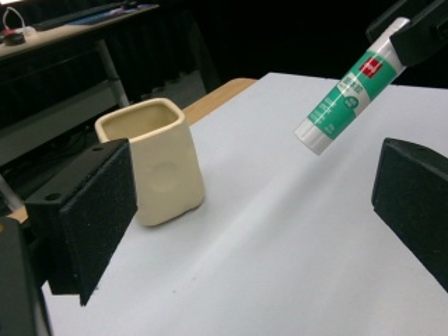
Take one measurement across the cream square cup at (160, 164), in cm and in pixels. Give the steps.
True size ≈ 12.6 cm
Opposite edges: (132, 105), (183, 211)
Size in the image = √((183 - 132)² + (211 - 105)²) = 118 px
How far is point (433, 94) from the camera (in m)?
0.461
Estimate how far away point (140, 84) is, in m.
2.354
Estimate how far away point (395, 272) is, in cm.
24.2
